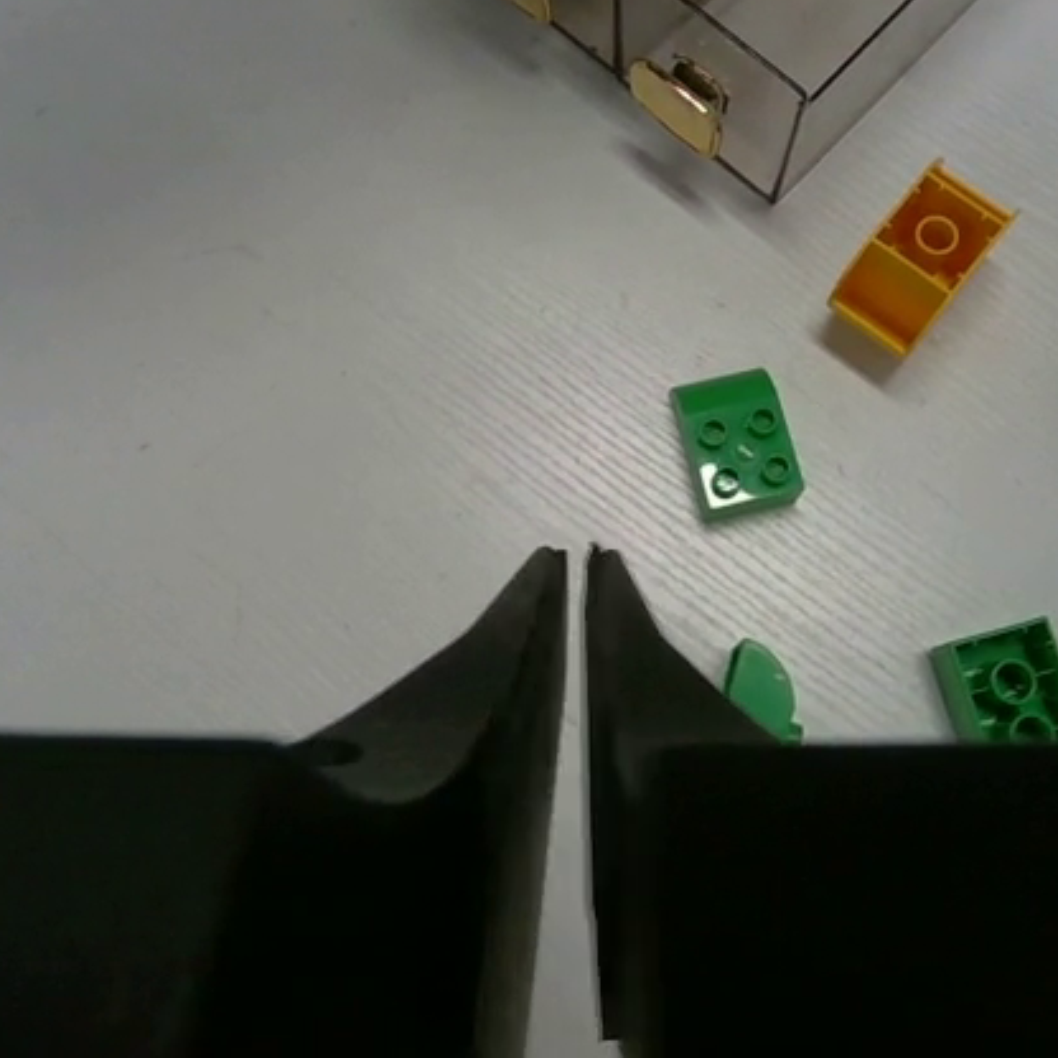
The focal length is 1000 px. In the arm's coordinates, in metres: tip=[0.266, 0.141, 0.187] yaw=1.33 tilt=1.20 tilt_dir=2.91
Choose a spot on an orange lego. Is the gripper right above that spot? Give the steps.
Orange lego: at (919, 258)
Spot straight below the gripper: (604, 684)
Error right in the picture ≈ 0.097 m
Error up in the picture ≈ 0.128 m
Picture right, in the arm's axes = (cos(yaw), sin(yaw)) = (cos(1.33), sin(1.33)) = (0.238, 0.971)
Picture up, in the arm's axes = (-sin(yaw), cos(yaw)) = (-0.971, 0.238)
Move = error right × picture right + error up × picture up = 0.097 × (0.238, 0.971) + 0.128 × (-0.971, 0.238) = (-0.101, 0.125) m
Target = tip + move = (0.266, 0.141) + (-0.101, 0.125) = (0.165, 0.266) m
Length of the move = √((-0.101)² + 0.125²) = 0.161 m
Lined up (within 0.02 m)? 0.161 ≥ 0.02, so no
